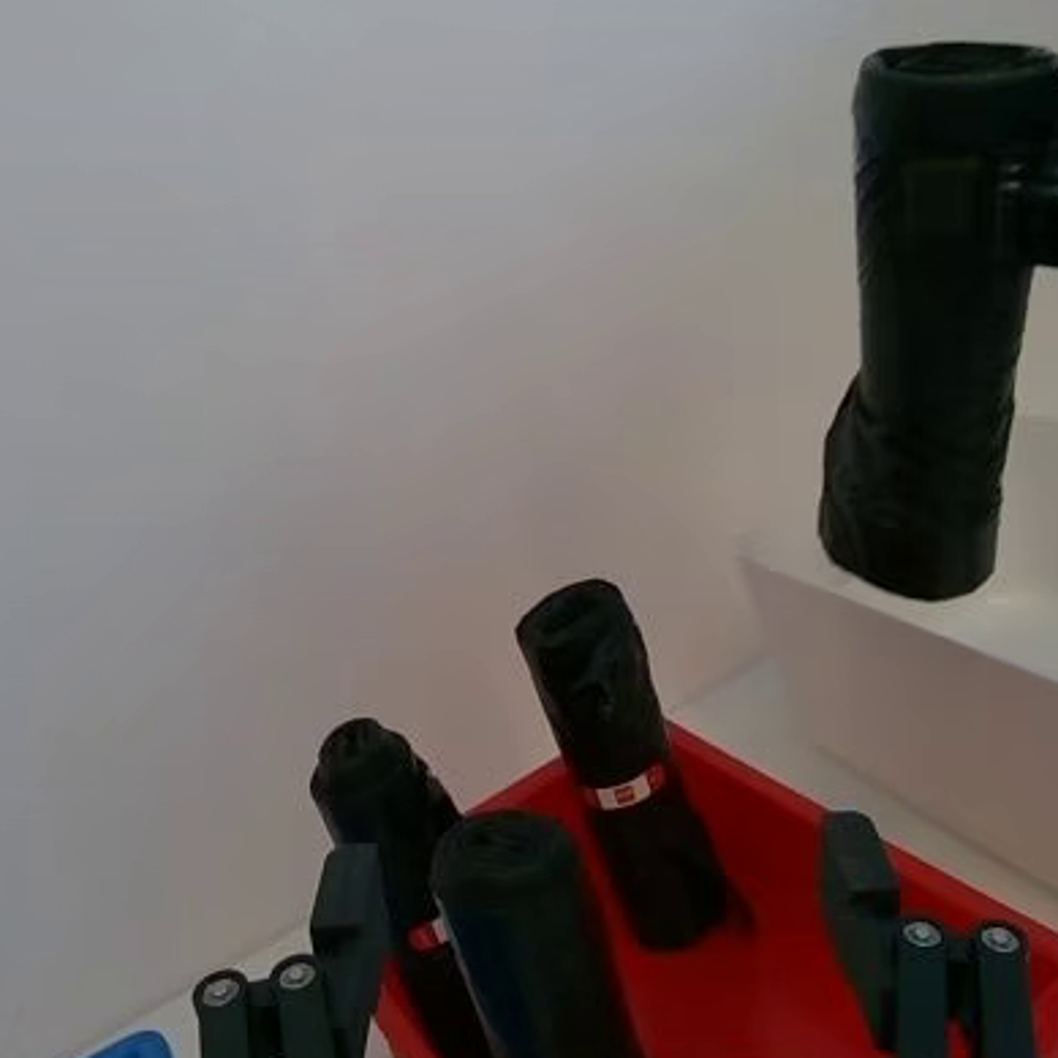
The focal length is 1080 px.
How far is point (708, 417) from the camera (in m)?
0.612
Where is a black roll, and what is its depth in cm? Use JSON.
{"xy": [512, 888], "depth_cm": 27.3}
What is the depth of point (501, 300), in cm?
53.7
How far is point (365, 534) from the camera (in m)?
0.523
